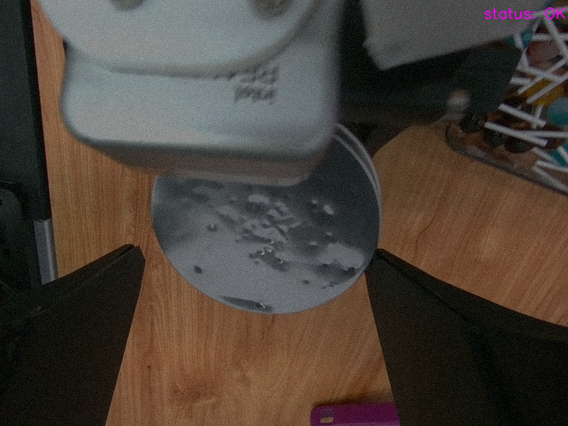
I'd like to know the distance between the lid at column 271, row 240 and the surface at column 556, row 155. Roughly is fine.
roughly 178 millimetres
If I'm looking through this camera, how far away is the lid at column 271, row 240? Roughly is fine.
Somewhere near 140 millimetres.
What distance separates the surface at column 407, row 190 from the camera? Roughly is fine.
Roughly 243 millimetres.
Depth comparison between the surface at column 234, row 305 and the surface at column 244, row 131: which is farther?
The surface at column 234, row 305 is more distant.
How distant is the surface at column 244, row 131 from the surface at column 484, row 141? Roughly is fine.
Just about 206 millimetres.
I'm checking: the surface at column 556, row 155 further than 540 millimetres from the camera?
No.
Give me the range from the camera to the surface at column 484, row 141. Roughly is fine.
The surface at column 484, row 141 sits about 218 millimetres away.
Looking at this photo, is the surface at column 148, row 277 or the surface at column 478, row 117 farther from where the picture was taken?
The surface at column 148, row 277 is farther.
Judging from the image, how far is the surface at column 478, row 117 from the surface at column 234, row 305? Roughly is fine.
159 millimetres or so.
